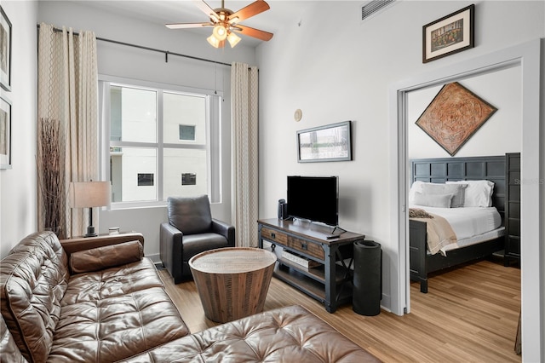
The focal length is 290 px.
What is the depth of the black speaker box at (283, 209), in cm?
373.2
